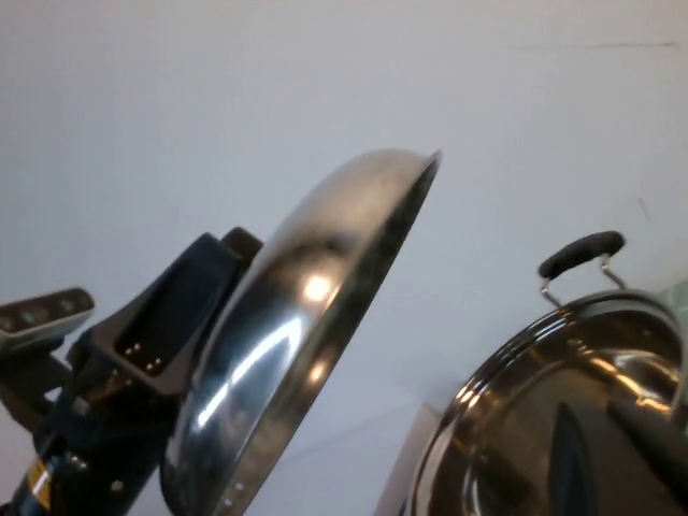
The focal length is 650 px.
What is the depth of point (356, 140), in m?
0.731
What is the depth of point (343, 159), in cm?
75.3
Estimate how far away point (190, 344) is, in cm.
31.4
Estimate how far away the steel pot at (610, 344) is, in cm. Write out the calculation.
Physical size ≈ 23.2 cm
Opposite edges: (416, 473), (666, 308)
Size in the image = √((666 − 416)² + (473 − 308)²) = 300 px
Depth = focal length × physical size ÷ size in the image = 650 × 23.2 ÷ 300 = 50.3 cm
